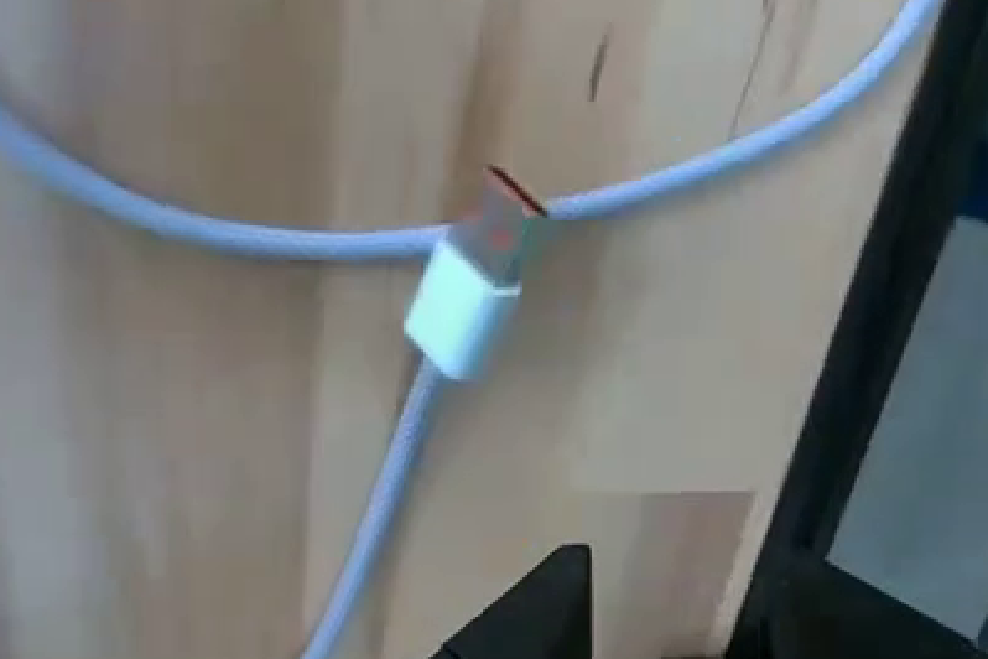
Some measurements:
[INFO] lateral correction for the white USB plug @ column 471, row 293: Left.
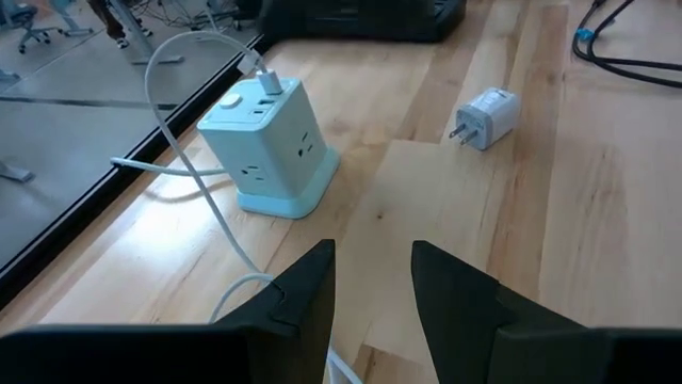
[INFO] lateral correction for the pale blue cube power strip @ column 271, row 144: Left.
